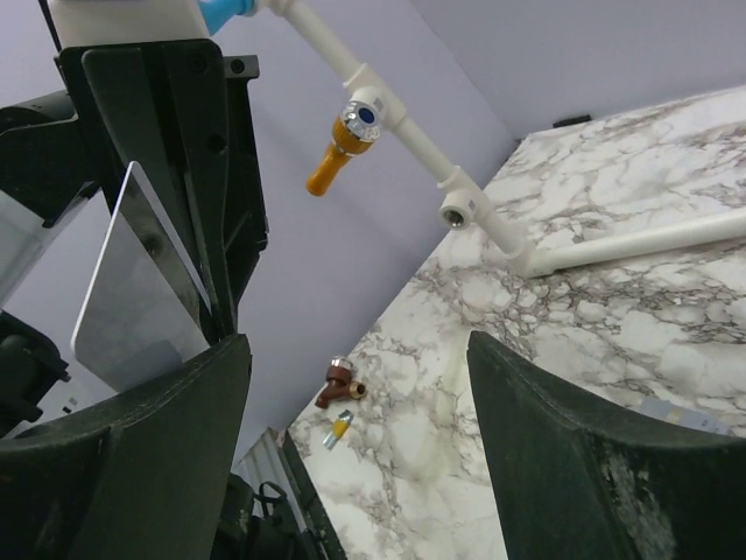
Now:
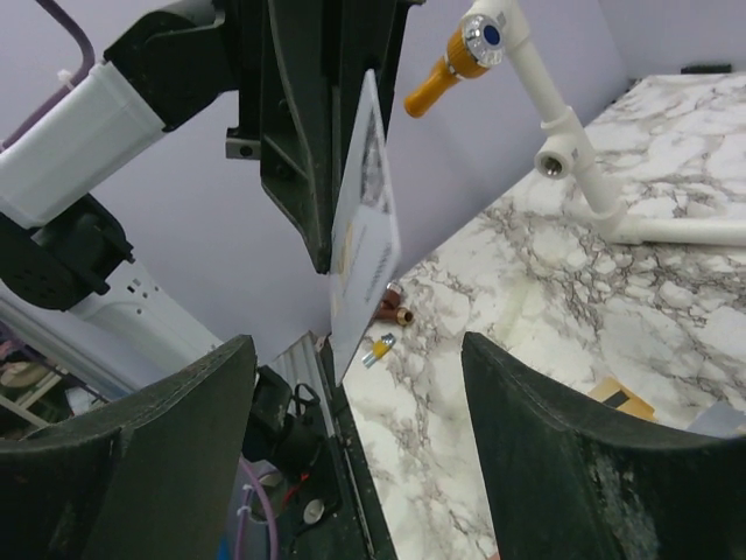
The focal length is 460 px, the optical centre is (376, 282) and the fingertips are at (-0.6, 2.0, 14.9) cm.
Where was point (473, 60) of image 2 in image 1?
[356, 138]
